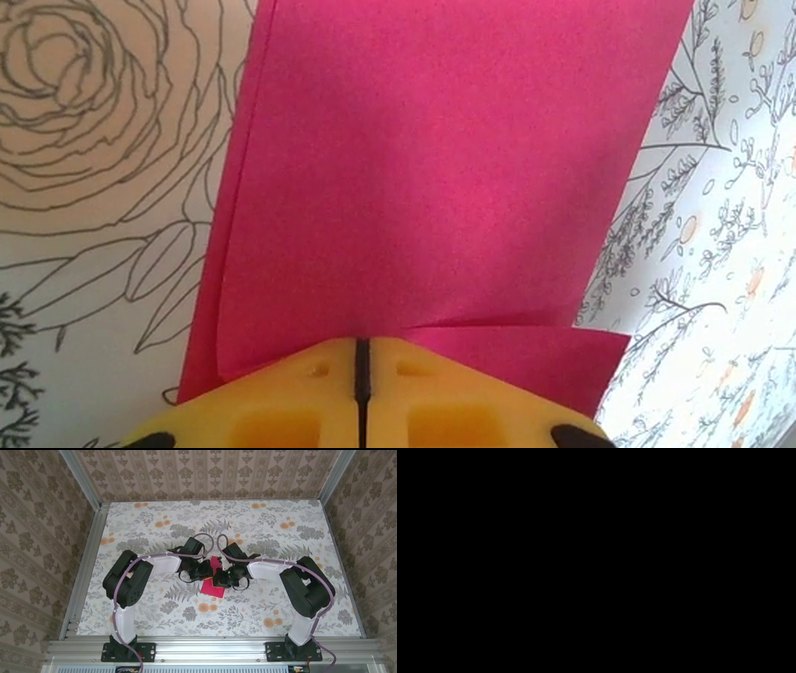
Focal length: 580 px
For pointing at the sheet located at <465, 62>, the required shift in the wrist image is up.
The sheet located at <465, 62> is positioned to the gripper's right.
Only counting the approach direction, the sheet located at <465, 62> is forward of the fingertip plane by 0.017m.
